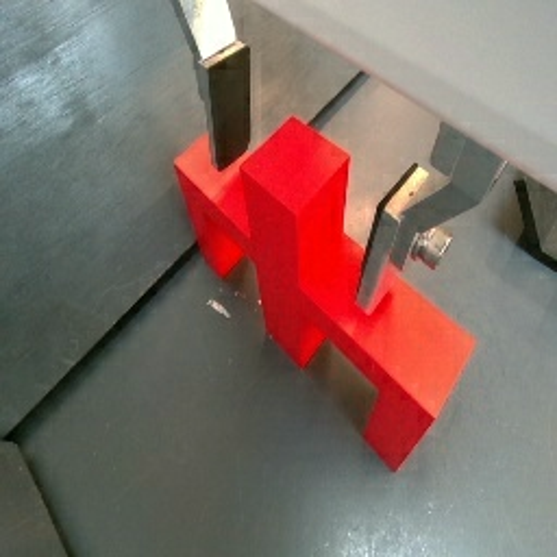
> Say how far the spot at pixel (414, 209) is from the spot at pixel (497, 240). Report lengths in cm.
16.2
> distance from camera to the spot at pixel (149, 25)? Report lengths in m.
0.223
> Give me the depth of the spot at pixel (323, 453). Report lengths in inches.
7.0
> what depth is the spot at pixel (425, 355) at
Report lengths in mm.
126
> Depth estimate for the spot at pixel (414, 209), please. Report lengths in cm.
10.5
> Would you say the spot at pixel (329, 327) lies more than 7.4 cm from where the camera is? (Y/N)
Y.
